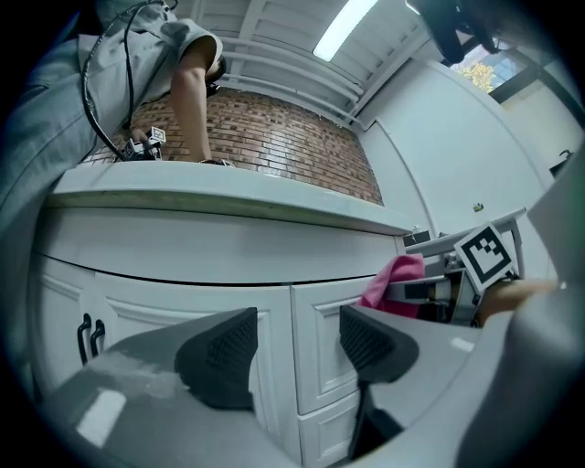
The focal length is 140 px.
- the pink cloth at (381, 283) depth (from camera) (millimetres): 180
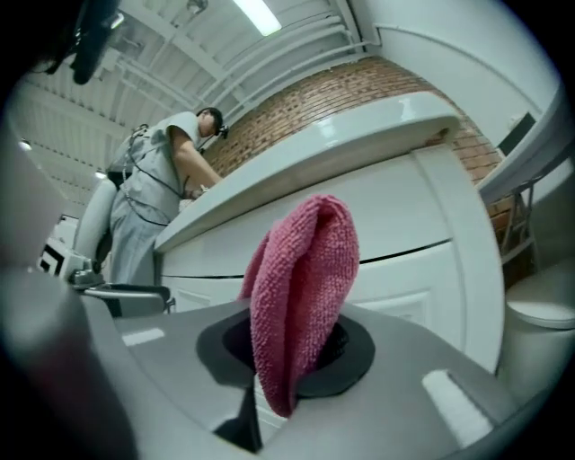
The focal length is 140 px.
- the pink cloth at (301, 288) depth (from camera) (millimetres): 67
